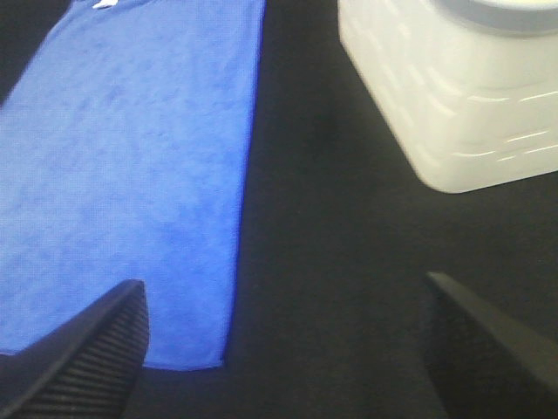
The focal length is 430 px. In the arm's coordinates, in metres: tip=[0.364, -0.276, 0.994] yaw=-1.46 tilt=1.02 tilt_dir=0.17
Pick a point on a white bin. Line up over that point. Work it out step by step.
White bin: at (459, 73)
Going straight down, the gripper lands: below the image
Gap right in the image: about 0.118 m
Gap up in the image: about 0.196 m
Image right, in the arm's axes = (cos(yaw), sin(yaw)) = (cos(-1.46), sin(-1.46)) = (0.111, -0.994)
Image up, in the arm's axes = (-sin(yaw), cos(yaw)) = (0.994, 0.111)
Move = gap right * image right + gap up * image up = 0.118 * (0.111, -0.994) + 0.196 * (0.994, 0.111) = (0.208, -0.096) m
Target = tip + move = (0.364, -0.276) + (0.208, -0.096) = (0.572, -0.372) m
Distance to move = sqrt(0.208^2 + (-0.096)^2) = 0.229 m
Lined up before moving (within 0.02 m)? 0.229 >= 0.02, so no
